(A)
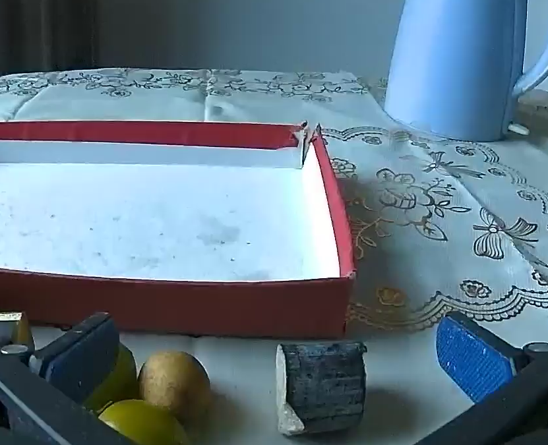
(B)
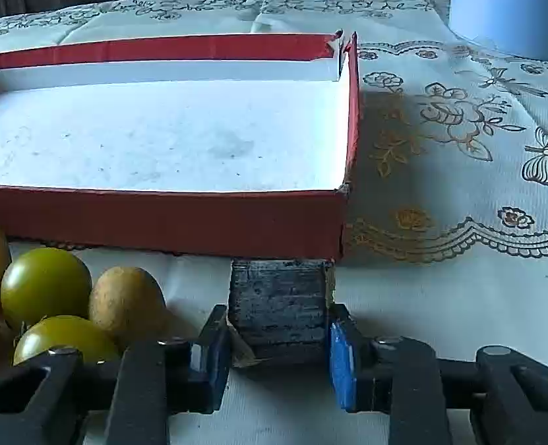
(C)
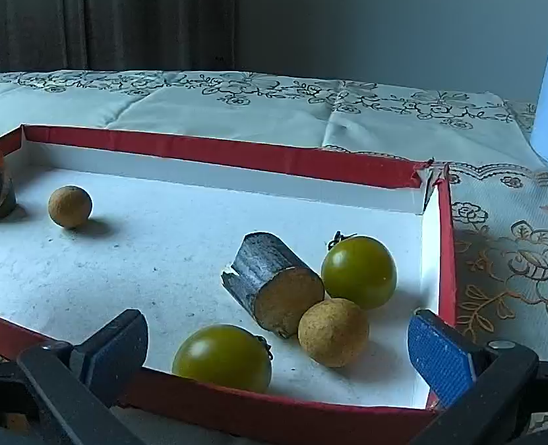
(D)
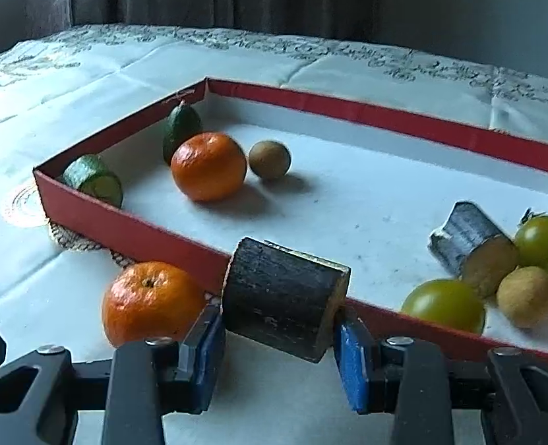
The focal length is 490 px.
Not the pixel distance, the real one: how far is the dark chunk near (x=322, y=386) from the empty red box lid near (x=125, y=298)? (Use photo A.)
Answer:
about 92mm
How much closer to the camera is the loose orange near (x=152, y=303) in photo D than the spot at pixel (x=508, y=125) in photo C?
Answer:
298mm
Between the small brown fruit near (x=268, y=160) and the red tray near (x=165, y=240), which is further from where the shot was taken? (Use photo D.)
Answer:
the small brown fruit
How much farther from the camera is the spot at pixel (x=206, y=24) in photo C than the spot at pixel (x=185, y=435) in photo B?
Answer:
1144mm
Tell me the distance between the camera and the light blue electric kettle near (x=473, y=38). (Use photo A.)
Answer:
about 458mm
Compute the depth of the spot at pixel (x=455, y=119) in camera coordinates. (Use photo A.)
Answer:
about 495mm
